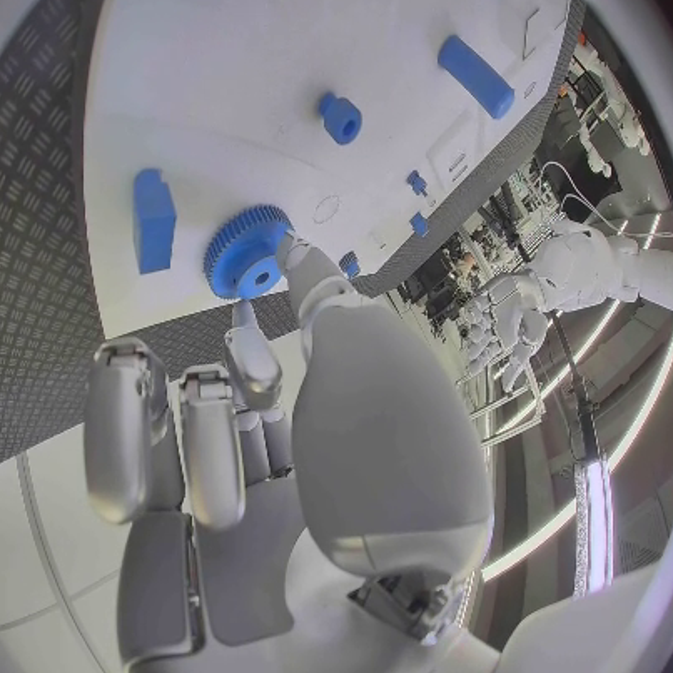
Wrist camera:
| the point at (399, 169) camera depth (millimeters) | 173 |
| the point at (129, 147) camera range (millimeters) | 45 |
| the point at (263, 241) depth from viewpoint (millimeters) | 121 |
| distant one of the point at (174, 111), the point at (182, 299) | point at (182, 299) |
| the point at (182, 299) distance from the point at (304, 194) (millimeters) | 100 |
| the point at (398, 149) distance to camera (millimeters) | 146 |
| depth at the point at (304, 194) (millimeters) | 131 |
